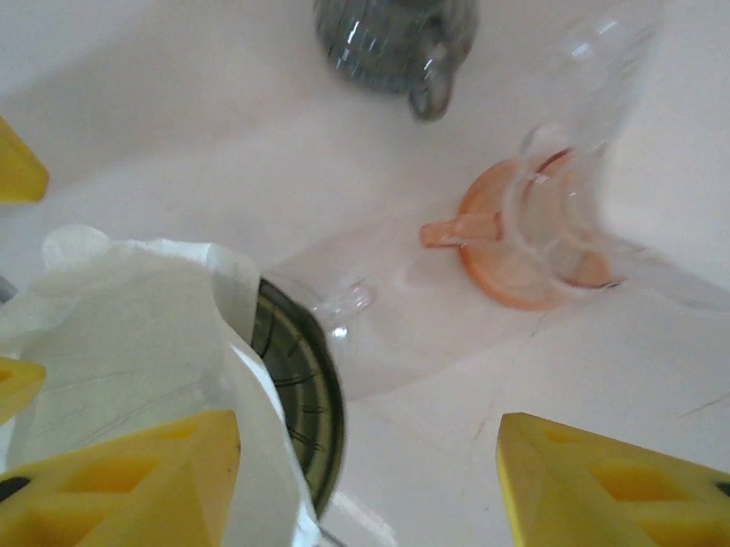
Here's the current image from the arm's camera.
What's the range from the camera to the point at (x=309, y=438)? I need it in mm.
147

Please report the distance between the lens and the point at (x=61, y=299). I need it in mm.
125

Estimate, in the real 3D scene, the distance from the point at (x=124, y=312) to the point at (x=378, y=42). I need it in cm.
21.3

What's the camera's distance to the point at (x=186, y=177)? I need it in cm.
30.5

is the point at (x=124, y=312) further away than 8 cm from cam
yes

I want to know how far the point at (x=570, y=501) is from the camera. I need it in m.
0.063

